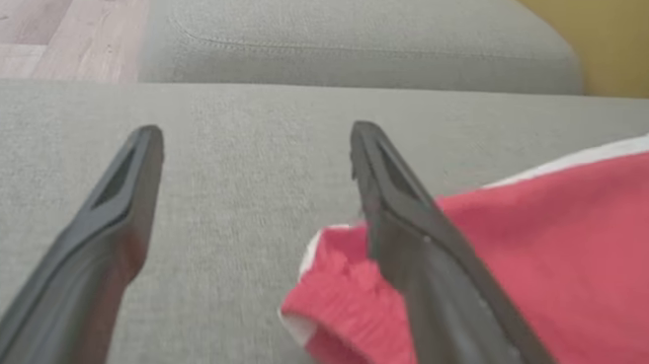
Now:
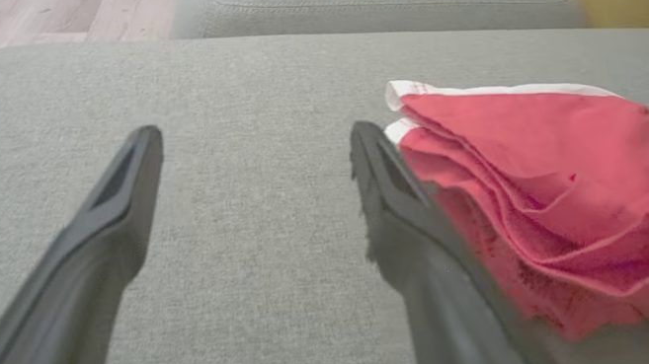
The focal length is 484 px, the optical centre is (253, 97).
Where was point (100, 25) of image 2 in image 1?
[62, 38]
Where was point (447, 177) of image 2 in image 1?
out of view
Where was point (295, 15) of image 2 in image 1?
[279, 57]
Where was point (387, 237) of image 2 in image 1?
on the gripper
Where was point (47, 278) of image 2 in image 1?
on the gripper
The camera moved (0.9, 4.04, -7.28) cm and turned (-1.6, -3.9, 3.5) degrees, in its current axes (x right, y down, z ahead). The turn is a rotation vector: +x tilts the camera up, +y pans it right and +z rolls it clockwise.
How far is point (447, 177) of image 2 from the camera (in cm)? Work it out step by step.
Same point in image 1: out of view, so can't triangulate
Estimated depth ≈ 19.7 cm
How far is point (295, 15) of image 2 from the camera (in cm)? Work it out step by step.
Same point in image 1: (279, 57)
Lens distortion: small
Without the rotation = (279, 57) rotated by (1.6, 3.9, -3.5) degrees = (309, 41)
Shift in y = 41 - 15 = 26 px
Pixels from centre = 41 - 97 = -56 px
Depth = (focal length × move down - pixels from centre × move ahead) / shift = (484 × 4.04 - (-56) × (-7.28)) / 26 = (1955.36 - 407.68) / 26 = 1547.68 / 26 = 59.5 cm
